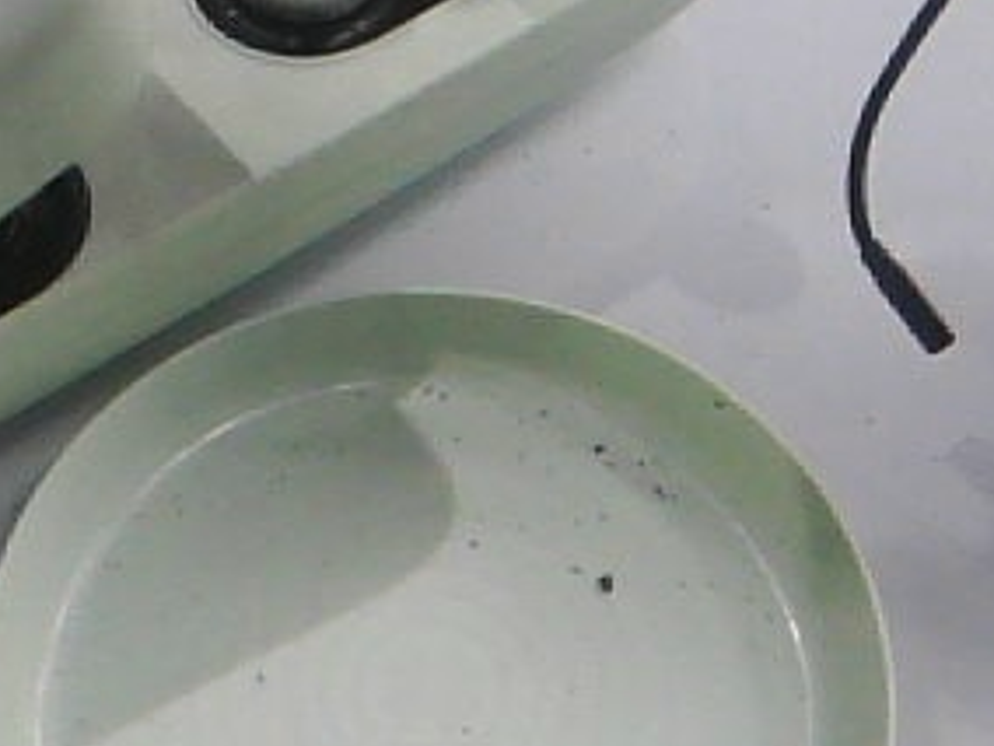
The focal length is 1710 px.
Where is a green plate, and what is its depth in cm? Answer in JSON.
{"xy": [397, 562], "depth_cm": 37.7}
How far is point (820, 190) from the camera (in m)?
0.439
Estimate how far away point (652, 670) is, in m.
0.365
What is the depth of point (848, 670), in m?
0.359
